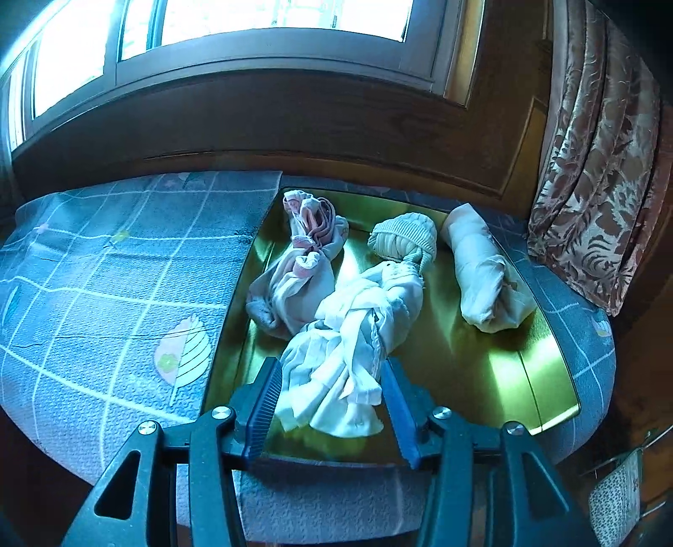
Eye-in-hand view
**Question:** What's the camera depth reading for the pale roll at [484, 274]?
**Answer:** ~21.7 centimetres.

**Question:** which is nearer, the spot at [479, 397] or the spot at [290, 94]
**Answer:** The spot at [479, 397].

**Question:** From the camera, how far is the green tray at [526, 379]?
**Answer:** ~18.8 centimetres.

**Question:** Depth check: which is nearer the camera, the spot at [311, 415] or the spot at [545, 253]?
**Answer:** The spot at [311, 415].

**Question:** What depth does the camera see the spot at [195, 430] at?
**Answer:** ~6.5 centimetres.

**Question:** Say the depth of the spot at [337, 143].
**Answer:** ~39.2 centimetres.

